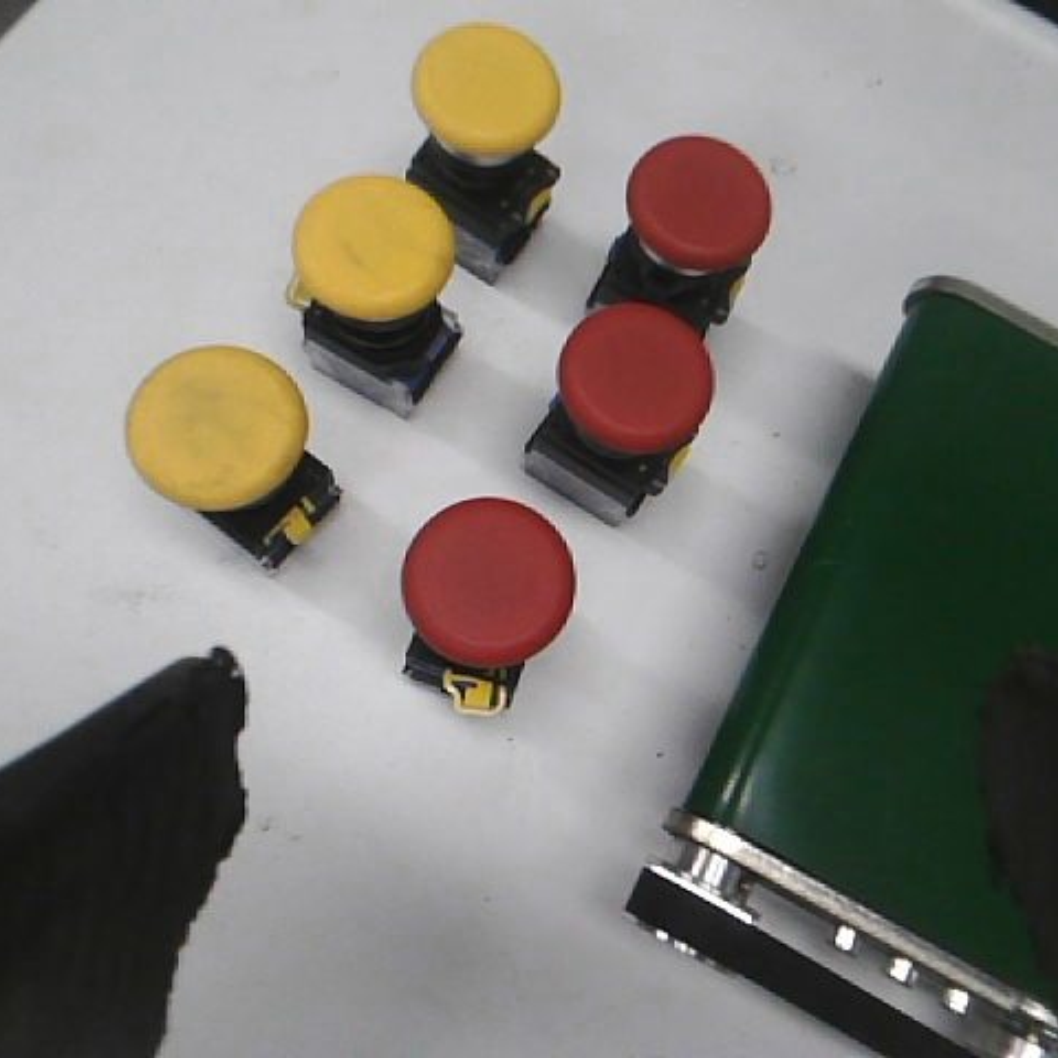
A person facing the same way as the camera: which side of the yellow button located at <217, 419> is the red button located at <486, 571> on for them, left or right?
Answer: right
Assuming the lens faces south, is the yellow button located at <217, 419> east or west of the red button located at <486, 571>?
Answer: east
